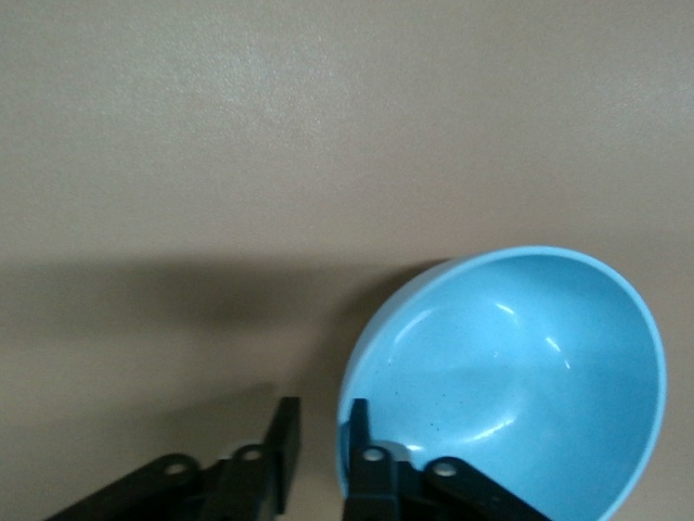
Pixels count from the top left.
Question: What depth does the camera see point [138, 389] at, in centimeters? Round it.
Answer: 17

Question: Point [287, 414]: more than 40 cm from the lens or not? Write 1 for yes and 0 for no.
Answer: 0

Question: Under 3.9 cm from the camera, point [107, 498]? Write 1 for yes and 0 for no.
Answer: 0

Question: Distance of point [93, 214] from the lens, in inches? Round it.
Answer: 6

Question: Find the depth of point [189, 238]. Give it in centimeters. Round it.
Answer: 16

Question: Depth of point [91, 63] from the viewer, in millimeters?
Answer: 146

